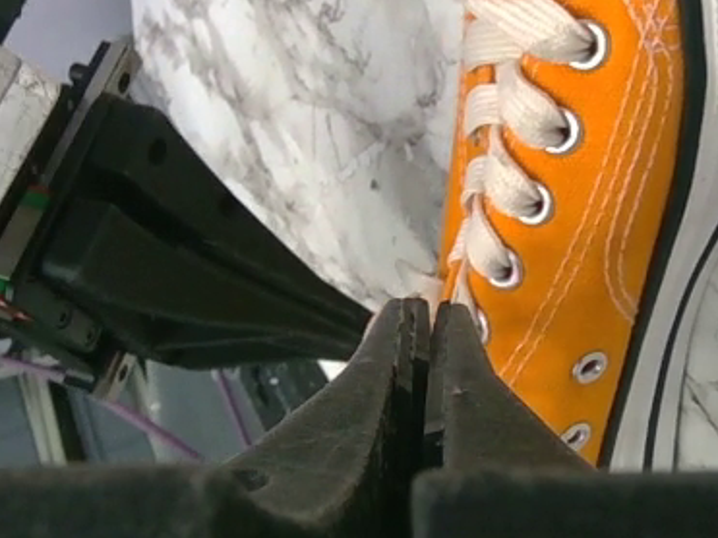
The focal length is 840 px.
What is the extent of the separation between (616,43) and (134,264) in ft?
0.455

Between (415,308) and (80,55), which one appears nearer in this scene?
(415,308)

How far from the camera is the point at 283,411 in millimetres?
552

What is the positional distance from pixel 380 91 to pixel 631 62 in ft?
0.639

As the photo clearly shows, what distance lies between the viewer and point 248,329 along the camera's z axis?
0.269m

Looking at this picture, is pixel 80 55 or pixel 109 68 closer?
pixel 109 68

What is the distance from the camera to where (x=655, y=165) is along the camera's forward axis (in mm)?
153

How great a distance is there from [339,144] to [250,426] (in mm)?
333

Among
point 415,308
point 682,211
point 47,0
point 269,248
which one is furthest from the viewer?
point 47,0

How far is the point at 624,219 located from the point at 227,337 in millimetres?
154

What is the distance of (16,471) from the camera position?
3.7 centimetres

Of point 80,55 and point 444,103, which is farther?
point 80,55

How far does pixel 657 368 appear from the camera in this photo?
198 mm

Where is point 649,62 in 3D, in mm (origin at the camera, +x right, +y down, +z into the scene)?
(52, -37, 144)

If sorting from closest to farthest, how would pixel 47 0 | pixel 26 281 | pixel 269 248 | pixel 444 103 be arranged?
pixel 26 281, pixel 269 248, pixel 444 103, pixel 47 0

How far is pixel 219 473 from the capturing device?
39mm

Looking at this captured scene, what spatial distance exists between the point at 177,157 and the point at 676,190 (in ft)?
0.451

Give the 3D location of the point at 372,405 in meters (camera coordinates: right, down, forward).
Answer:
(0.002, 0.015, 0.096)

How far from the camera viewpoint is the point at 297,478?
75 millimetres

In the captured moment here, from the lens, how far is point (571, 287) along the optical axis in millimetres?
168

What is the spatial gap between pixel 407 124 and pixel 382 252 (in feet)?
0.222

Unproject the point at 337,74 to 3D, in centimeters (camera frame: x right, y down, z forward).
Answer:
(-0.9, -8.5, 36.6)

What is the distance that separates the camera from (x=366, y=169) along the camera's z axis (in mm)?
360
